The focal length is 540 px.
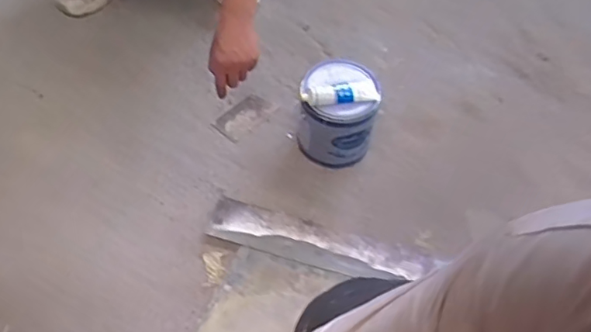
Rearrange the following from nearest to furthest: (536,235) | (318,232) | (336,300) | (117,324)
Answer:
(536,235)
(336,300)
(117,324)
(318,232)

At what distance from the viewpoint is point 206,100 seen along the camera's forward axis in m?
1.23

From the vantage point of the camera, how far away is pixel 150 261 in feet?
3.27

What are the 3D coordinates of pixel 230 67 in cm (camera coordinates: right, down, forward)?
(-11.5, -17.5, 95.4)

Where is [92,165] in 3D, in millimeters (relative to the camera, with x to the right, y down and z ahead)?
(-421, -1, 1120)

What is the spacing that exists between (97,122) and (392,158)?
0.66 m

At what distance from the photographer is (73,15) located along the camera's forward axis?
1323mm

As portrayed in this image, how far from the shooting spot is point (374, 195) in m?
1.10

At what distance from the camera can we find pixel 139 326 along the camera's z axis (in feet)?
3.06

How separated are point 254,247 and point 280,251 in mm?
49

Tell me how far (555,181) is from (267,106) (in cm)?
70.0

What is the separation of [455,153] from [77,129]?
842 mm

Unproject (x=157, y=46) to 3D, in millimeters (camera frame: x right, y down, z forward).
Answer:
(-350, -303, 1361)

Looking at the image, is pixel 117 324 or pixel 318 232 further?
pixel 318 232

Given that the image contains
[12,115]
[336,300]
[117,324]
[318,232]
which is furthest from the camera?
[12,115]

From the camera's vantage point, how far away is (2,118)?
1.16m

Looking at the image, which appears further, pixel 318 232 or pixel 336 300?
pixel 318 232

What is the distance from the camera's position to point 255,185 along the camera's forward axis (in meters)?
1.11

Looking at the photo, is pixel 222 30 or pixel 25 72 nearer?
pixel 222 30

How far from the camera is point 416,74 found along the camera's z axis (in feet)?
4.34

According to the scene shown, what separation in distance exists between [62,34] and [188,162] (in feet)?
1.61

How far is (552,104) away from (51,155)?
1.14 meters

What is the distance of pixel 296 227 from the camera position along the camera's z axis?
1.05 m
